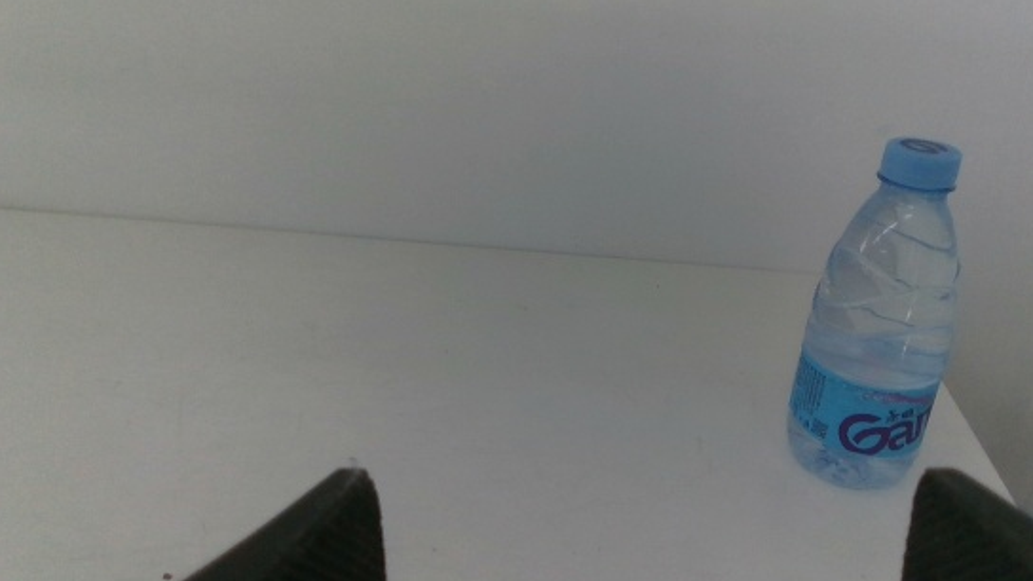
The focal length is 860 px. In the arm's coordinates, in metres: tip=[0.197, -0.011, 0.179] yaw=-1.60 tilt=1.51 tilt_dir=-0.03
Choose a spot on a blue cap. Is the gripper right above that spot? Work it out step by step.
Blue cap: at (918, 168)
Going straight down, the gripper lands: below the image
Error right in the image ≈ 0.119 m
Error up in the image ≈ 0.243 m
Image right, in the arm's axes = (cos(yaw), sin(yaw)) = (cos(-1.60), sin(-1.60)) = (-0.029, -1.000)
Image up, in the arm's axes = (-sin(yaw), cos(yaw)) = (1.000, -0.029)
Move = error right × image right + error up × image up = 0.119 × (-0.029, -1.000) + 0.243 × (1.000, -0.029) = (0.240, -0.126) m
Goal = tip + move = (0.197, -0.011) + (0.240, -0.126) = (0.437, -0.137) m
Distance to move = √(0.240² + (-0.126)²) = 0.271 m
Lined up (within 0.02 m)? 0.271 ≥ 0.02, so no
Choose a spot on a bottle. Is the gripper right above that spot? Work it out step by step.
Bottle: at (880, 323)
Going straight down, the gripper lands: below the image
Error right in the image ≈ 0.119 m
Error up in the image ≈ 0.245 m
Image right, in the arm's axes = (cos(yaw), sin(yaw)) = (cos(-1.60), sin(-1.60)) = (-0.029, -1.000)
Image up, in the arm's axes = (-sin(yaw), cos(yaw)) = (1.000, -0.029)
Move = error right × image right + error up × image up = 0.119 × (-0.029, -1.000) + 0.245 × (1.000, -0.029) = (0.242, -0.126) m
Goal = tip + move = (0.197, -0.011) + (0.242, -0.126) = (0.439, -0.137) m
Distance to move = √(0.242² + (-0.126)²) = 0.273 m
Lined up (within 0.02 m)? 0.273 ≥ 0.02, so no
